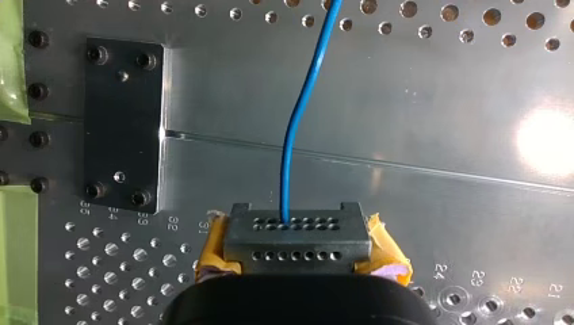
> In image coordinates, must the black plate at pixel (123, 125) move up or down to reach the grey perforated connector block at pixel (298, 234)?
down
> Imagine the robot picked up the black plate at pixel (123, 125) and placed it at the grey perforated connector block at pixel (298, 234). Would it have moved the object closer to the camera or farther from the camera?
closer
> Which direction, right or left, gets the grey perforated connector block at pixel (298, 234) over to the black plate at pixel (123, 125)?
left
